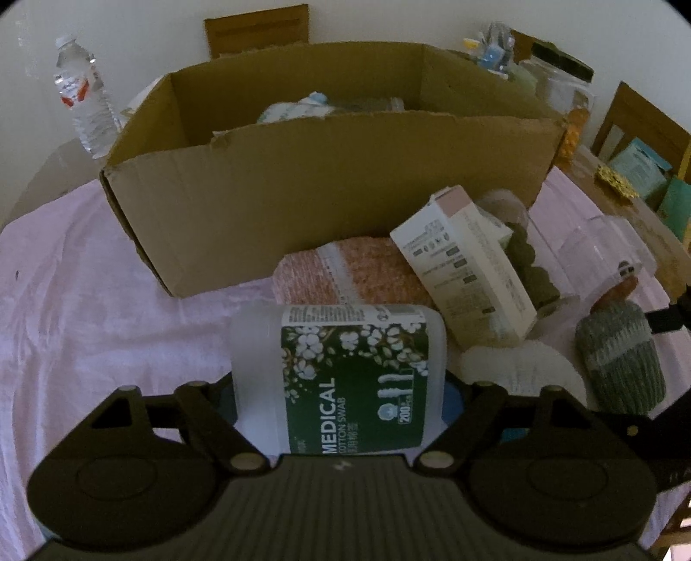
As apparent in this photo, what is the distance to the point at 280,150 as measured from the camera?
0.133m

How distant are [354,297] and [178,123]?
0.260 metres

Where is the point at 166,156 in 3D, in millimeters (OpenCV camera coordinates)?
(-77, -59, 118)

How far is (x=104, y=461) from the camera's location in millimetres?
49

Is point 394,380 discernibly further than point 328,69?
No

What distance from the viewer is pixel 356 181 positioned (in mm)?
159

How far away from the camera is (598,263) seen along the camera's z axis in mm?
148

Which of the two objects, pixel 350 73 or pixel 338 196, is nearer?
pixel 338 196

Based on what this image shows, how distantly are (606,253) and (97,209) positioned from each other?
443mm

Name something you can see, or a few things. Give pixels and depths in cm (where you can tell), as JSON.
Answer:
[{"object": "pink towel", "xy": [354, 272], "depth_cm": 16.7}, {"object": "white carton", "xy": [471, 268], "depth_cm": 13.3}, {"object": "open cardboard box", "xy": [328, 181], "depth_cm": 15.5}, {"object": "translucent cotton swab box", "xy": [346, 371], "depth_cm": 11.0}, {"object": "water bottle", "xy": [84, 95]}]

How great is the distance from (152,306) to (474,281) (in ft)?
0.651

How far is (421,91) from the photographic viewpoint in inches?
12.77

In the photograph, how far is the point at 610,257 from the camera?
0.142 metres

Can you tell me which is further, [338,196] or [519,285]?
[338,196]

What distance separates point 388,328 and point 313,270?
0.068m

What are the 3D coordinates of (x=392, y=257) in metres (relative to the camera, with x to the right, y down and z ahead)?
(0.028, -0.018, 0.174)

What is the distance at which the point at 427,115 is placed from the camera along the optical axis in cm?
13.5

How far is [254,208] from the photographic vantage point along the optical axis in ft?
0.514
